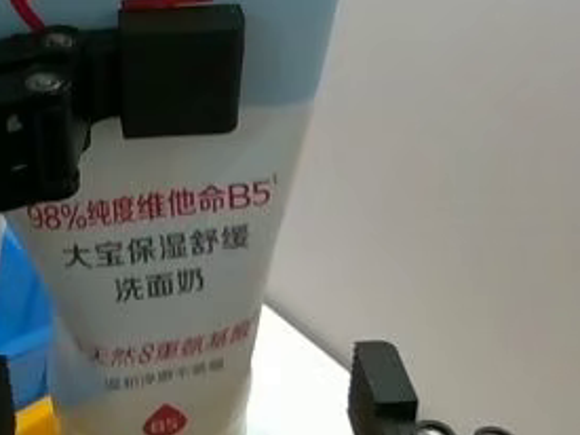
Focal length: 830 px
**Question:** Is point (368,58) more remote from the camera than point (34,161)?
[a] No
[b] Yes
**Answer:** [b]

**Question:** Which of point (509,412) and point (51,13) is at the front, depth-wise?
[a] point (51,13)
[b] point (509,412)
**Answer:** [a]

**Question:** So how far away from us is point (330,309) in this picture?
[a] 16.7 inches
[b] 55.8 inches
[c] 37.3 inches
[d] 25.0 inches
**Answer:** [d]

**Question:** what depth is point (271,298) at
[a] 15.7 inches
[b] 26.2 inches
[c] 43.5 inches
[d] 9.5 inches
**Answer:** [b]

